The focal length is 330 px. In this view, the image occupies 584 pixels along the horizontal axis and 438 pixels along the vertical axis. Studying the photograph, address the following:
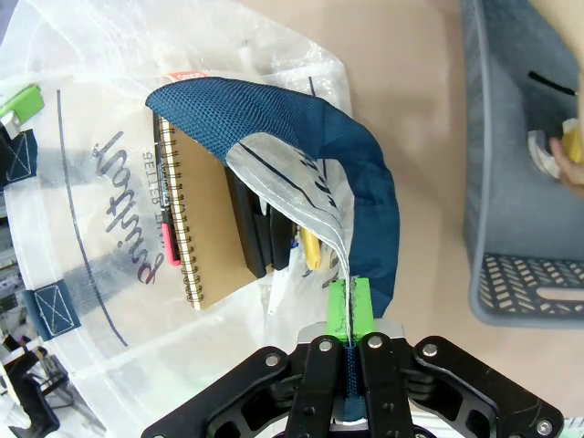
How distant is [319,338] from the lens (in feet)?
0.342

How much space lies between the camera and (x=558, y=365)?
0.325 m

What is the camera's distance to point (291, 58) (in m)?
0.322

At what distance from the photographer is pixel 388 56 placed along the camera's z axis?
299 millimetres

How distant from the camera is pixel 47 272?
20.3cm

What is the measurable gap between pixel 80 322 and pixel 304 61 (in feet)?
1.076

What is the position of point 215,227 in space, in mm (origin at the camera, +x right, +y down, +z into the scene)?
(-68, 2, 285)

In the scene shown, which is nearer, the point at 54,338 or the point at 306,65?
the point at 54,338

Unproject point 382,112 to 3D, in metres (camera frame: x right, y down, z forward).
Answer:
(0.092, -0.116, 0.316)

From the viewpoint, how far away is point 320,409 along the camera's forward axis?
7.4 centimetres

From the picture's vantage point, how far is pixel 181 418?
0.244ft

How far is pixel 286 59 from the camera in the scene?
1.060 feet

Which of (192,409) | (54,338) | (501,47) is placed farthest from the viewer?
(501,47)

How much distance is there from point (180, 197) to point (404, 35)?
272mm

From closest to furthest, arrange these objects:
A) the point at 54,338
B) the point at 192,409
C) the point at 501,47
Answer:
the point at 192,409, the point at 54,338, the point at 501,47

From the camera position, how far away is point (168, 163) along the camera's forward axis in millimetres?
245

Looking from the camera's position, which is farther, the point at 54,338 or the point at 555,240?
the point at 555,240

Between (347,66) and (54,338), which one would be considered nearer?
(54,338)

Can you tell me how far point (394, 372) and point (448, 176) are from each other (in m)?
0.284

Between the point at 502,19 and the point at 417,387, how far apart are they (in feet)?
1.195

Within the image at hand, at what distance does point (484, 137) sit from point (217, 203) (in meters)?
0.221

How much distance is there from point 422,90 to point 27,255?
1.256 feet

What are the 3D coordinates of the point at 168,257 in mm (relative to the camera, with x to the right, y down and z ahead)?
(-109, 28, 275)
